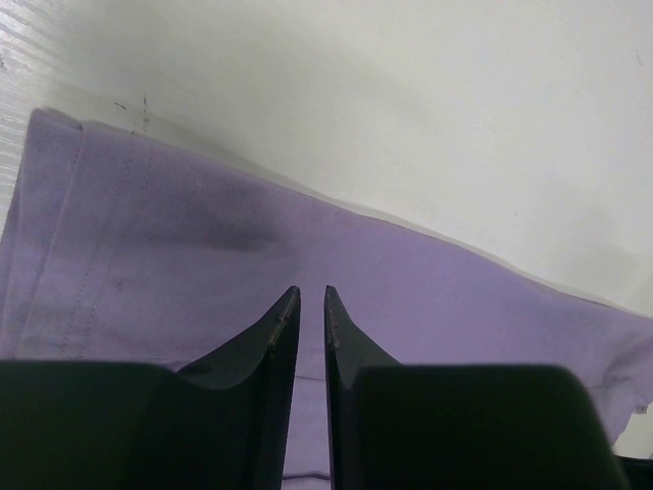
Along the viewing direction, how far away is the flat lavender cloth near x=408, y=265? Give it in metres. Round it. Somewhere near 0.23 meters.
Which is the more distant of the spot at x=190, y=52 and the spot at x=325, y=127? The spot at x=325, y=127 sits farther back.
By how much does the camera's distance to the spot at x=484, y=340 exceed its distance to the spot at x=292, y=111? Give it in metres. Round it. 0.13 meters farther.
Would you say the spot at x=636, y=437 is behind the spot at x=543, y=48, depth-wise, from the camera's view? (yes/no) Yes.
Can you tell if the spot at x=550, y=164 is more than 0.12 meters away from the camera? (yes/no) Yes.
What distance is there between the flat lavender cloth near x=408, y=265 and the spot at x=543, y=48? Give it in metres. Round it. I get 0.14 meters.
